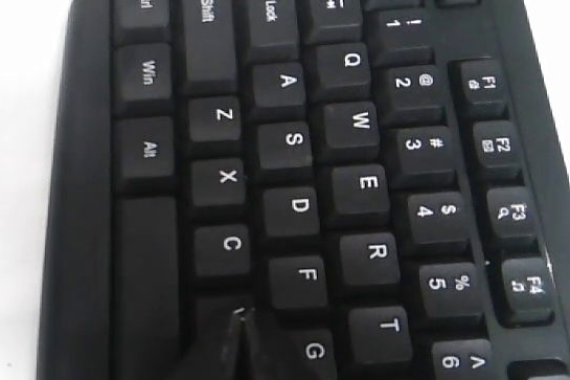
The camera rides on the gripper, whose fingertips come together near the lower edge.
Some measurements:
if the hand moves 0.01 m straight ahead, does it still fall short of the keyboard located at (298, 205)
yes
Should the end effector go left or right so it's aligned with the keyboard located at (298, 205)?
right
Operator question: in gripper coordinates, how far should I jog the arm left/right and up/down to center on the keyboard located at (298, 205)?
right by 0.016 m, then up by 0.032 m
